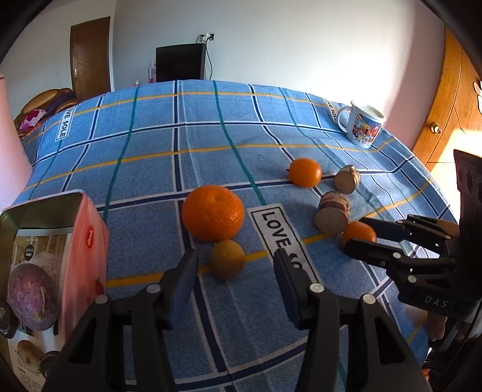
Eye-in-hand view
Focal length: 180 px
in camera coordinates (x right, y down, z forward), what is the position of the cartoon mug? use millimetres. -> 294, -180, 322
